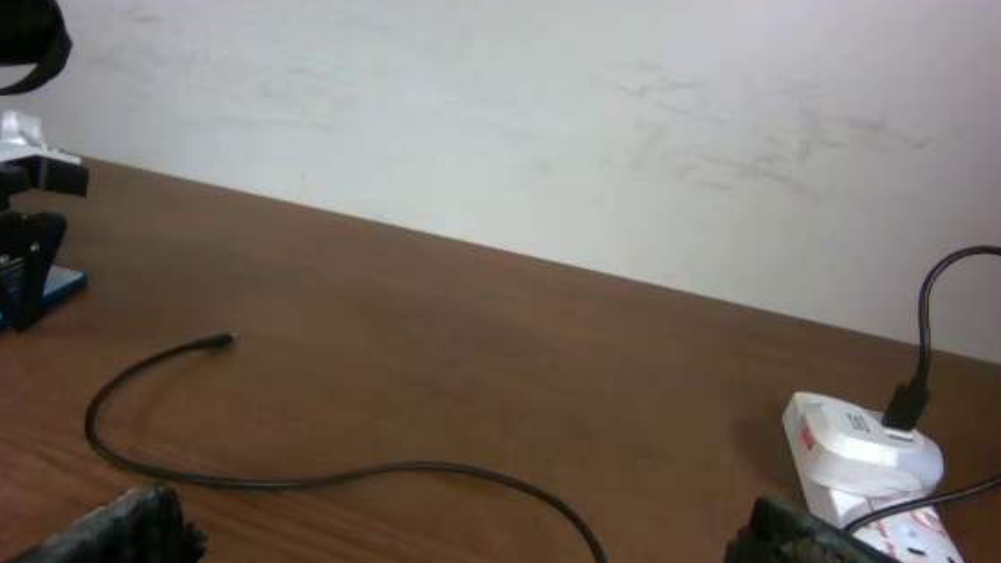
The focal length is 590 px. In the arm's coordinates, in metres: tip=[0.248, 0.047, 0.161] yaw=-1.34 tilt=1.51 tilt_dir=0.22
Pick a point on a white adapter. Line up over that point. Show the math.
White adapter: pixel (868, 466)
Where the gripper would land: below the image
Error right in the image: about 0.237 m
Error up in the image: about 0.175 m
Image right, in the arm's axes = (cos(yaw), sin(yaw)) = (cos(-1.34), sin(-1.34)) = (0.229, -0.973)
Image up, in the arm's axes = (-sin(yaw), cos(yaw)) = (0.973, 0.229)
Move = error right * image right + error up * image up = 0.237 * (0.229, -0.973) + 0.175 * (0.973, 0.229) = (0.225, -0.191) m
Goal = tip + move = (0.248, 0.047) + (0.225, -0.191) = (0.473, -0.144) m
Distance to move = sqrt(0.225^2 + (-0.191)^2) = 0.295 m
Lined up to begin with (within 0.02 m)? 0.295 >= 0.02, so no
